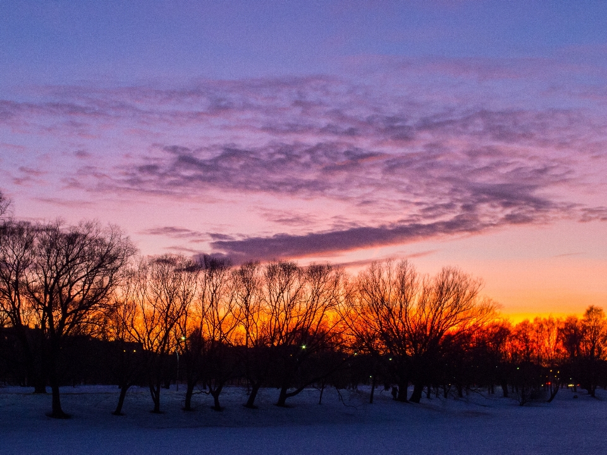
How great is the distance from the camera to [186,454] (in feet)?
93.0

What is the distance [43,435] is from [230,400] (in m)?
24.2

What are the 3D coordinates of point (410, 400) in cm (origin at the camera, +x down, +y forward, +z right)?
(1966, 6756, 1214)

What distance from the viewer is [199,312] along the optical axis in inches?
1930

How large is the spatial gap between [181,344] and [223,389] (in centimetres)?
2344

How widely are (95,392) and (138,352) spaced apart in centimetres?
904

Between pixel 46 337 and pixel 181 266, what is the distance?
11.2 m

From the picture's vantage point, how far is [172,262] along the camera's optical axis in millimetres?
47219

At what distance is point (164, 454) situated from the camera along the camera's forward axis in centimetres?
2820

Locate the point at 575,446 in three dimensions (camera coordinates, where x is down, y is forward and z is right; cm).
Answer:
(1301, 3541, 1616)

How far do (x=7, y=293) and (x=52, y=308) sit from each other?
4635 mm

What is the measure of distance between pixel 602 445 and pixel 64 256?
36.2m

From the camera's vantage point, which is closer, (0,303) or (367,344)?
(0,303)

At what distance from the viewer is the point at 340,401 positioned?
6241 centimetres

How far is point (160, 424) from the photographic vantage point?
4250cm

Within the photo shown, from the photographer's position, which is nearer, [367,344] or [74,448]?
[74,448]

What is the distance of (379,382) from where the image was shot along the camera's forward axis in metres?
74.8

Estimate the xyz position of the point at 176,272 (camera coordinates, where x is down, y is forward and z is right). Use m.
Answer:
(3.52, 47.12, -10.02)

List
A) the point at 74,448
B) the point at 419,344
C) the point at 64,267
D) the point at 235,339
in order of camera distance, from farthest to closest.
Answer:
the point at 419,344
the point at 235,339
the point at 64,267
the point at 74,448

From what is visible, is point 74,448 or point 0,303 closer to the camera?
point 74,448

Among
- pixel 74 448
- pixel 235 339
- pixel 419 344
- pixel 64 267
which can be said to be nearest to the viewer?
pixel 74 448

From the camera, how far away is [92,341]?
48.3 metres

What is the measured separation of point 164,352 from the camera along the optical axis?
4475cm
